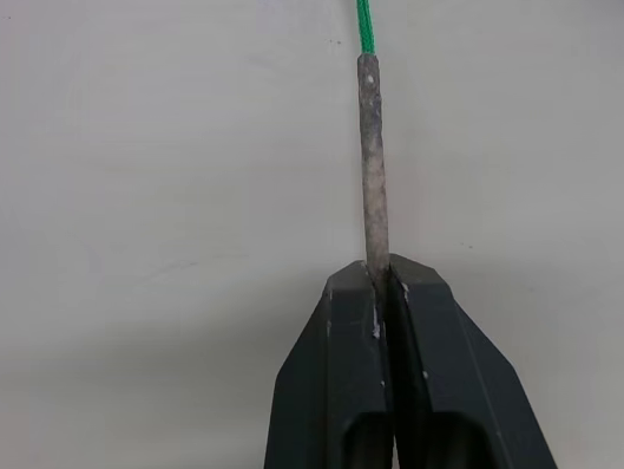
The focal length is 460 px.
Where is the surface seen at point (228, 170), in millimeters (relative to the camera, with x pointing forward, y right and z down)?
(106, -19, -14)

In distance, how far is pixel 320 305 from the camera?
77mm

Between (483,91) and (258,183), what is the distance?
0.057 meters

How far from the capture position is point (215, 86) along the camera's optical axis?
0.109 meters

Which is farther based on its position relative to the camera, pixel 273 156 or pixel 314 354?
pixel 273 156

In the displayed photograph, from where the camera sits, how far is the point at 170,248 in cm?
10.5

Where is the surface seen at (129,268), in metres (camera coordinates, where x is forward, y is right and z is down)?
(0.105, -0.041, 0.008)

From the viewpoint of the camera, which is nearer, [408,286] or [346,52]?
[408,286]

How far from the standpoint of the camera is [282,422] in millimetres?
62

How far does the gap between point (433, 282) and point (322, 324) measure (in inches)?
0.81

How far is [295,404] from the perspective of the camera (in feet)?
0.207

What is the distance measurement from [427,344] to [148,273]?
66 millimetres

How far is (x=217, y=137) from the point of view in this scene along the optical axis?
0.352ft

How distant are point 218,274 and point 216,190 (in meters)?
0.019

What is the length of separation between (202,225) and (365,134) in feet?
0.137

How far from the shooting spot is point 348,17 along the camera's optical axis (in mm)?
110

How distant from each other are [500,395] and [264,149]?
71 millimetres

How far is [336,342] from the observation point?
0.066 m

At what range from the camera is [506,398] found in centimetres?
6.1

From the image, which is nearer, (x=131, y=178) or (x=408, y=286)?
(x=408, y=286)

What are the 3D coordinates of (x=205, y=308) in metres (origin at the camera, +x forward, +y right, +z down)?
(0.103, -0.023, 0.016)
